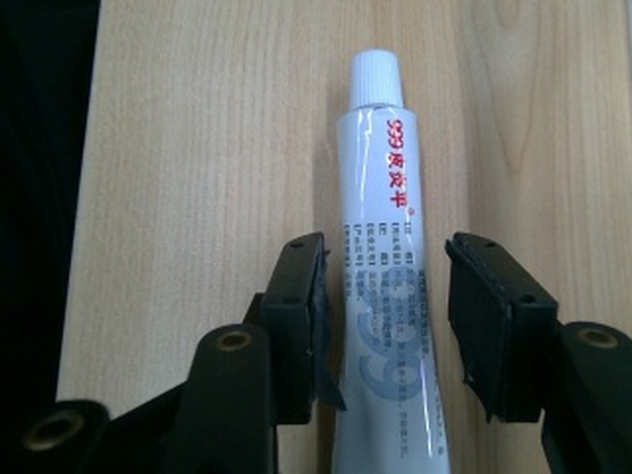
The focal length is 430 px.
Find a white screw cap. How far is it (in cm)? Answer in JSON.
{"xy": [376, 66], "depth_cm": 11.2}
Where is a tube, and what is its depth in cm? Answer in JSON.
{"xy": [390, 427], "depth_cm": 10.1}
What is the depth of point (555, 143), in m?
0.129
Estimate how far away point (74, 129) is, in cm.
12.6
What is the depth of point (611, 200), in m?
0.127
